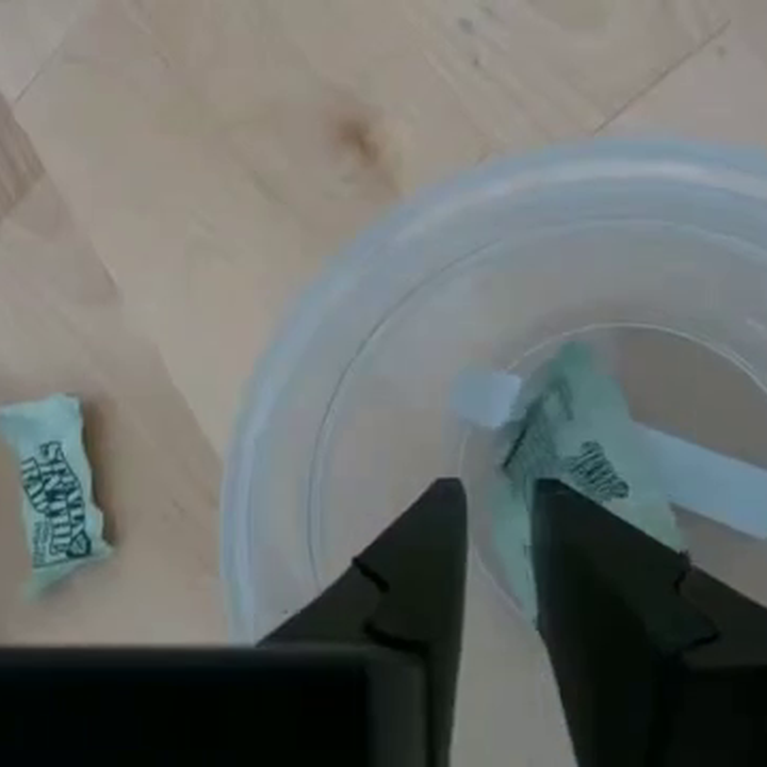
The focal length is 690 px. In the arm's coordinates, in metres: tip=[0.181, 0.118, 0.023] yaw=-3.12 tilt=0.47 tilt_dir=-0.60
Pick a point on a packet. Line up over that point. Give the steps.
Packet: pixel (582, 446)
Spot straight below the gripper: (527, 477)
Gap right in the picture ≈ 0.011 m
Gap up in the picture ≈ 0.008 m
Picture right, in the arm's axes = (cos(yaw), sin(yaw)) = (cos(-3.12), sin(-3.12)) = (-1.000, -0.022)
Picture up, in the arm's axes = (-sin(yaw), cos(yaw)) = (0.022, -1.000)
Move = gap right × picture right + gap up × picture up = 0.011 × (-1.000, -0.022) + 0.008 × (0.022, -1.000) = (-0.011, -0.008) m
Goal = tip + move = (0.181, 0.118) + (-0.011, -0.008) = (0.170, 0.110) m
Length of the move = √((-0.011)² + (-0.008)²) = 0.014 m
Already lined up (within 0.02 m)? 0.014 < 0.02, so yes
